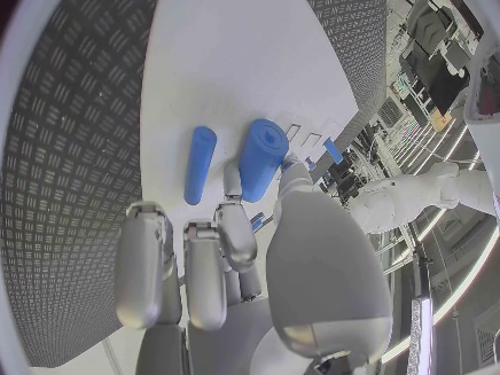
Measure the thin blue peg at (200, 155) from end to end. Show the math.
Actual span ≈ 5.0 cm
Edges: (192, 205), (206, 127)
Span in pixels = √((206 - 192)² + (205 - 127)²) = 79 px
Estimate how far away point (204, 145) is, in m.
0.078
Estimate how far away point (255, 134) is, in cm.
10.7
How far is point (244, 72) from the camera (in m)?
0.076
